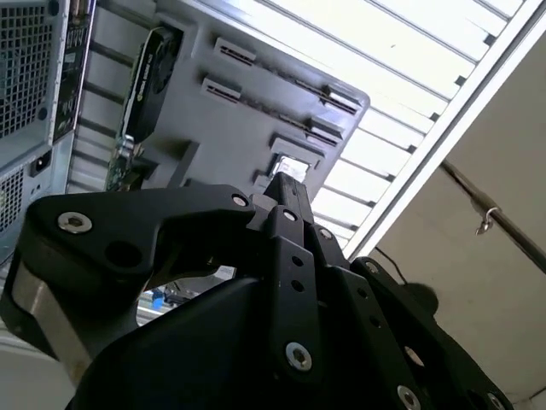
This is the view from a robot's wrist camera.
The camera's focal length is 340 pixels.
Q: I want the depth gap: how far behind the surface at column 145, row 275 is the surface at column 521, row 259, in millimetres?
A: It's 1489 mm farther away.
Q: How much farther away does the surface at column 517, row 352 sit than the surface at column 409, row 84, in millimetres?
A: 1612 mm behind.
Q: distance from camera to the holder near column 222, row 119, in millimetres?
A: The camera is 341 mm from the holder near column 222, row 119.
